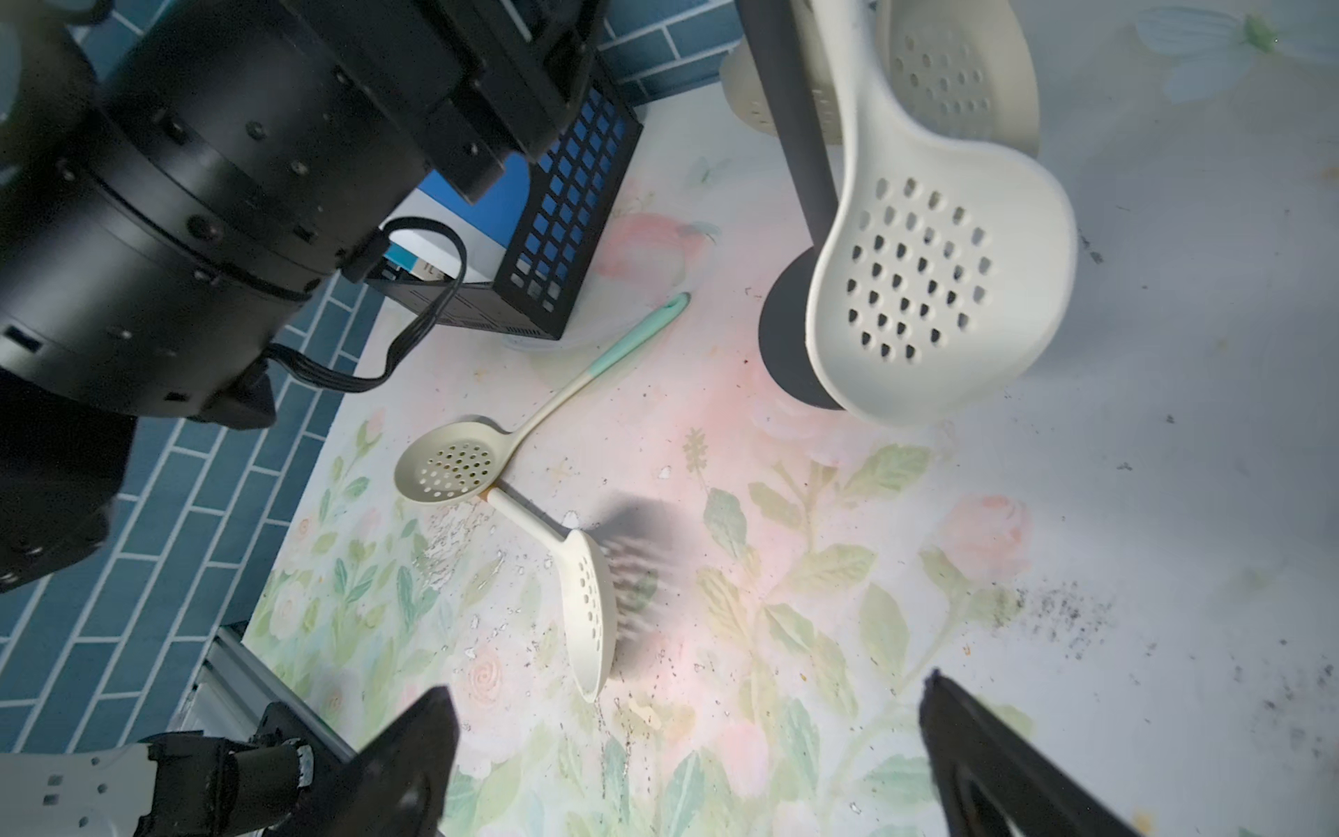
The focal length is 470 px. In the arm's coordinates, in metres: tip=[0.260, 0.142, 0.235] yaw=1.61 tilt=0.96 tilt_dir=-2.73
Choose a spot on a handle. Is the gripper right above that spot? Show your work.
Handle: at (671, 309)
Going straight down, the gripper lands at: (852, 670)
Gap right in the picture ≈ -0.120 m
Gap up in the picture ≈ 0.278 m
Picture right, in the arm's axes = (cos(yaw), sin(yaw)) = (cos(1.61), sin(1.61)) = (-0.039, 0.999)
Picture up, in the arm's axes = (-sin(yaw), cos(yaw)) = (-0.999, -0.039)
Move = gap right * picture right + gap up * picture up = -0.120 * (-0.039, 0.999) + 0.278 * (-0.999, -0.039) = (-0.273, -0.131) m
New position = tip + move = (0.260, 0.142) + (-0.273, -0.131) = (-0.013, 0.011) m
Distance to move = sqrt((-0.273)^2 + (-0.131)^2) = 0.303 m
Lined up (within 0.02 m)? 0.303 >= 0.02, so no
